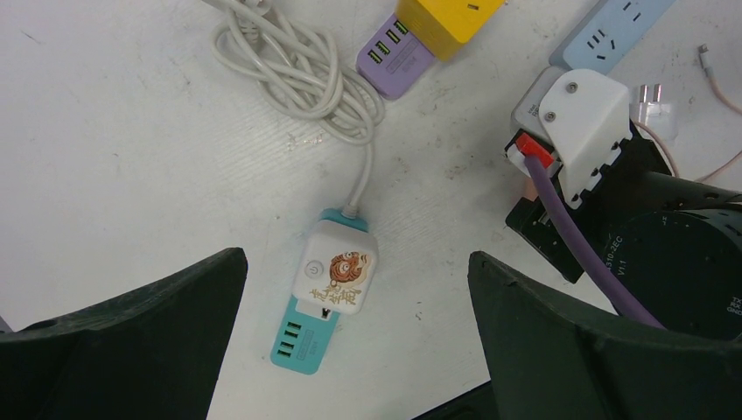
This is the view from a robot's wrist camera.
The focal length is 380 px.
- Suppose I mirror this picture across its horizontal axis. Would the pale blue power strip at x=614, y=26 then appear on the right or left?
- Right.
- If the robot clears objects from right to left in the image, which does it pick first, the pale blue power strip at x=614, y=26 or the yellow cube socket?
- The pale blue power strip.
- Which direction, left or right, do you sweep the yellow cube socket to get it farther from the gripper, as the camera sees it?
- Right.
